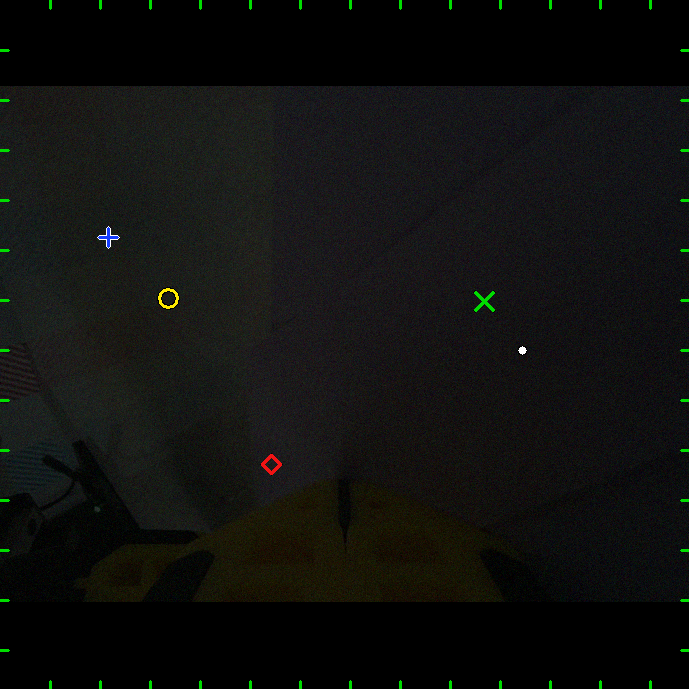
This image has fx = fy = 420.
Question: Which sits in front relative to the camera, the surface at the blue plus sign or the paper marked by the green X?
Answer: paper marked by the green X

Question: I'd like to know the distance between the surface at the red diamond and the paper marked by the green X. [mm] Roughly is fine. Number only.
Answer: 84

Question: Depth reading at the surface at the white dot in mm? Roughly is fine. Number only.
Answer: 54

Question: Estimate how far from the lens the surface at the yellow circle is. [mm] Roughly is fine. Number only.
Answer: 133

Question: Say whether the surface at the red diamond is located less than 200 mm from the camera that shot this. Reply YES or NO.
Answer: YES

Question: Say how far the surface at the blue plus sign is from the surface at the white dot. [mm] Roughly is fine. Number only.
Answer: 154

